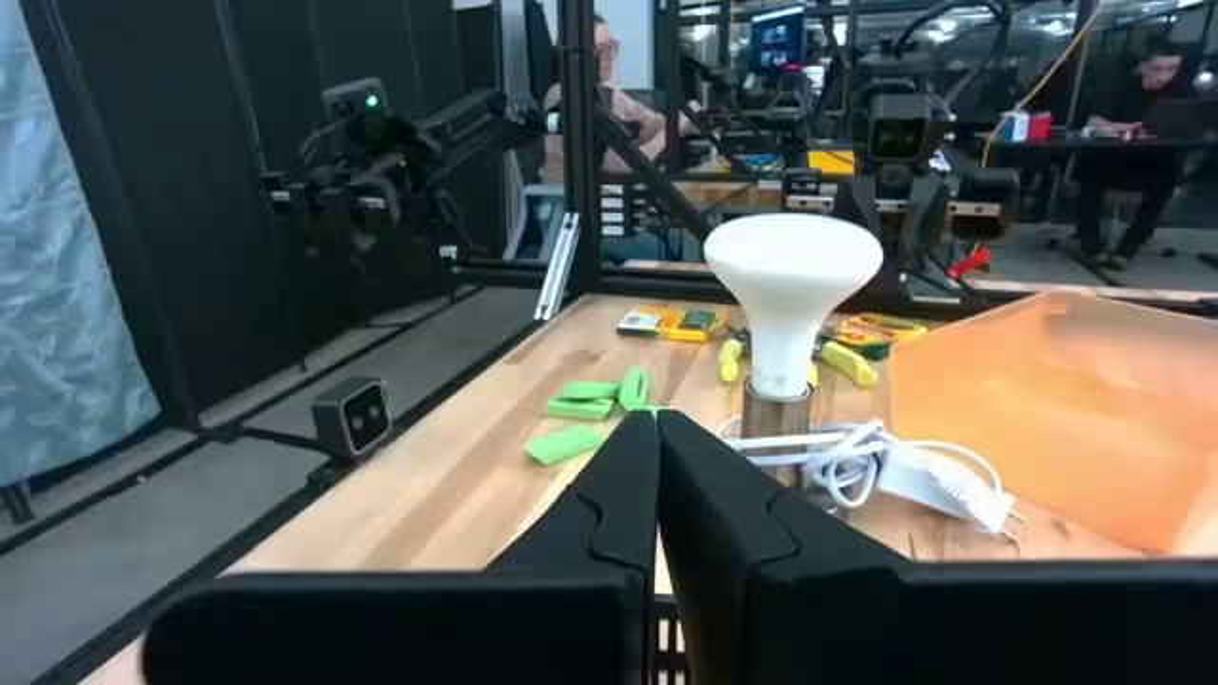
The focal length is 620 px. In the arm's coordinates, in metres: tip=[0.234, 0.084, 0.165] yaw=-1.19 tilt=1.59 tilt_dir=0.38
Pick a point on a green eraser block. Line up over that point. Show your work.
Green eraser block: at (577, 438)
Going straight down, the gripper lands: below the picture
Offset right in the picture ≈ -0.044 m
Offset up in the picture ≈ 0.310 m
Picture right, in the arm's axes = (cos(yaw), sin(yaw)) = (cos(-1.19), sin(-1.19)) = (0.372, -0.928)
Picture up, in the arm's axes = (-sin(yaw), cos(yaw)) = (0.928, 0.372)
Move = offset right · picture right + offset up · picture up = -0.044 · (0.372, -0.928) + 0.310 · (0.928, 0.372) = (0.271, 0.156) m
New position = tip + move = (0.234, 0.084) + (0.271, 0.156) = (0.505, 0.240) m
Length of the move = √(0.271² + 0.156²) = 0.313 m
Lined up already (within 0.02 m)? 0.313 ≥ 0.02, so no
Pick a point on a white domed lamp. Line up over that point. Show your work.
White domed lamp: at (792, 263)
Going straight down, the gripper lands: below the picture
Offset right in the picture ≈ 0.080 m
Offset up in the picture ≈ 0.207 m
Picture right, in the arm's axes = (cos(yaw), sin(yaw)) = (cos(-1.19), sin(-1.19)) = (0.372, -0.928)
Picture up, in the arm's axes = (-sin(yaw), cos(yaw)) = (0.928, 0.372)
Move = offset right · picture right + offset up · picture up = 0.080 · (0.372, -0.928) + 0.207 · (0.928, 0.372) = (0.222, 0.003) m
New position = tip + move = (0.234, 0.084) + (0.222, 0.003) = (0.456, 0.087) m
Length of the move = √(0.222² + 0.003²) = 0.222 m
Lined up already (within 0.02 m)? 0.222 ≥ 0.02, so no
